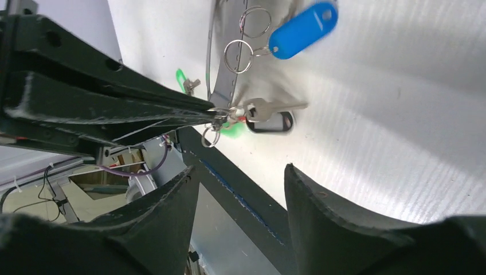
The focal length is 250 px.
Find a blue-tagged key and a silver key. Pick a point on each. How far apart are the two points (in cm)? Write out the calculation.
Blue-tagged key: at (313, 24), depth ≈ 16.2 cm
Silver key: at (265, 108), depth ≈ 19.7 cm
Gap in the image plane ≈ 5.8 cm
Depth gap = 19.7 - 16.2 = 3.5 cm
Distance = √(gap in the image plane² + depth gap²) = √(5.8² + 3.5²) = 6.8 cm
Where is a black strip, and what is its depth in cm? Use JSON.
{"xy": [258, 215], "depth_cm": 34.9}
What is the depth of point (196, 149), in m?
0.456
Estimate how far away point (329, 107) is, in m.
0.191
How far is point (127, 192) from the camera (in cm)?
92.9
